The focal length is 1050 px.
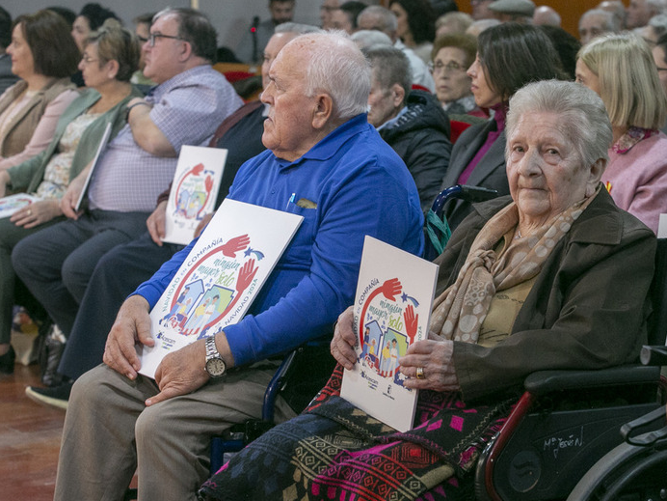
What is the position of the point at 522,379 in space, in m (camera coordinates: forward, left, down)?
(1.78, -0.32, 0.22)

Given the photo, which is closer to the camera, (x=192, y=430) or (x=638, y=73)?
(x=192, y=430)

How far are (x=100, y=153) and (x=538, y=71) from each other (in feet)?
5.56

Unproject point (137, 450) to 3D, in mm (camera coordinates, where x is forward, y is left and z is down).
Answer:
(2163, 398, 406)

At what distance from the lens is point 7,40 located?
5.43m

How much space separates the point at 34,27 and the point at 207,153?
1.79 meters

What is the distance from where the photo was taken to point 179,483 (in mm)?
2106

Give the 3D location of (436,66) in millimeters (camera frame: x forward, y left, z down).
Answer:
(4467, -436, -782)

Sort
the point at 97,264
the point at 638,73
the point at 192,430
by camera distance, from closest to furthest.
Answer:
the point at 192,430, the point at 638,73, the point at 97,264

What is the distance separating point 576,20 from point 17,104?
6081mm

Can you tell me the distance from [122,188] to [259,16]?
22.1 ft

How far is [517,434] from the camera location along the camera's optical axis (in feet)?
5.69

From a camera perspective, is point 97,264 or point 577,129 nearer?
point 577,129

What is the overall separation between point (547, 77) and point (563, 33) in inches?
38.8

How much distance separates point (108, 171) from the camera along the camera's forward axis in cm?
401

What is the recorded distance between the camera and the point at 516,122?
6.81ft

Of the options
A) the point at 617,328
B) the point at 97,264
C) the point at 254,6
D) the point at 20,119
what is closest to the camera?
the point at 617,328

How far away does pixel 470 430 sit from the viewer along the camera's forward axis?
5.85 feet

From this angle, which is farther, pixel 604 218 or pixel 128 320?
pixel 128 320

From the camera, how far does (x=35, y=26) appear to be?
469cm

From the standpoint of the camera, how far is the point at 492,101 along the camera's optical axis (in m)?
3.28

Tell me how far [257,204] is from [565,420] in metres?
0.97

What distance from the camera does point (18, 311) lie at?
4.85 metres
